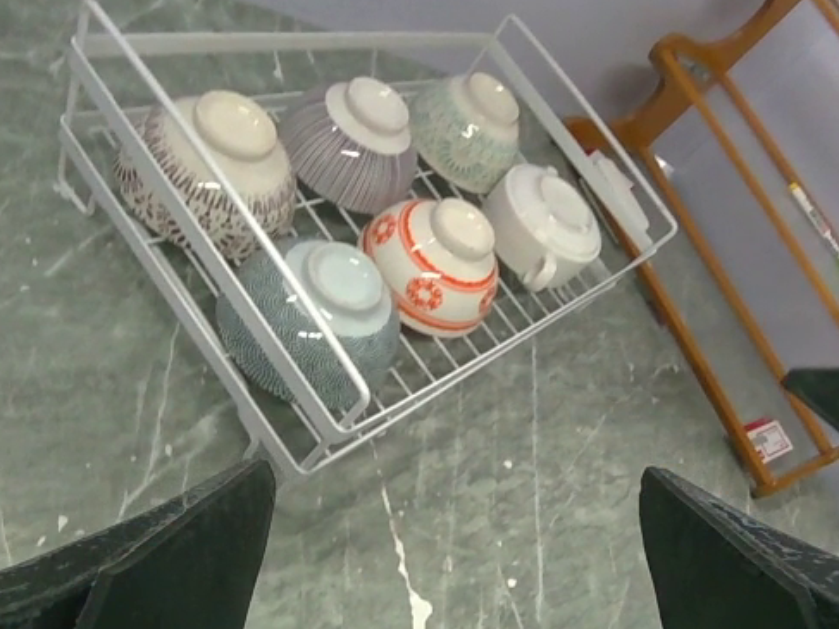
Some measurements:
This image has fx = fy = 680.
### With respect to the gripper, is the small handle at (538, 276) located on the left or on the right? Answer in a sentence.
Horizontally, the small handle at (538, 276) is offset from the gripper to the right.

### Give the distance from the end effector fingertips to the blue-dotted grey bowl at (340, 276). Give it in m. Answer in a sentence.
The blue-dotted grey bowl at (340, 276) sits 0.262 meters from the gripper's fingertips.

### Give me the fingertip distance to the red-and-white patterned bowl at (431, 247). Give it in m. Answer in a sentence.
The red-and-white patterned bowl at (431, 247) sits 0.335 meters from the gripper's fingertips.

### Identify whether the rack at (271, 419) is left or right of the gripper in the image. Answer in a sentence.
Measured against the claw, the rack at (271, 419) lies left.

### For this image, determine the depth of the small handle at (538, 276). Give it in m. Answer in a sentence.
The distance between the camera and the small handle at (538, 276) comes out to 0.557 meters.

### What distance along the pointing axis separates the jaws from the rack at (271, 419), in m? Answer in a sentence.
Along where the gripper points, the separation between its tips and the rack at (271, 419) is 0.182 meters.

